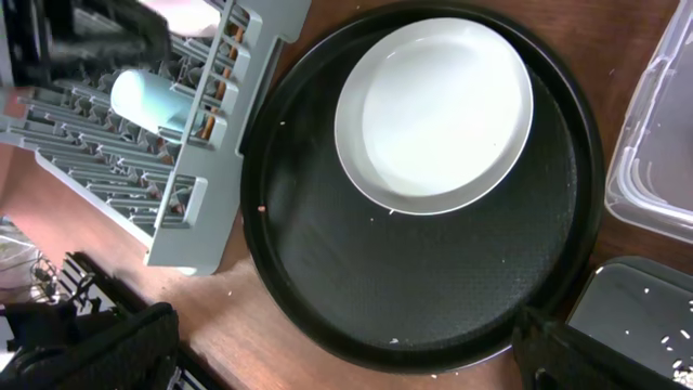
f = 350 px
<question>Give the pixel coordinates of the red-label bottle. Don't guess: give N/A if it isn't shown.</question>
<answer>N/A</answer>
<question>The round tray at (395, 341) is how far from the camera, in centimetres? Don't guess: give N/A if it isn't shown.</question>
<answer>34.8 cm</answer>
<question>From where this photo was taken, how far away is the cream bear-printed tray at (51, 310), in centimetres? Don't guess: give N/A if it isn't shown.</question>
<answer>N/A</answer>
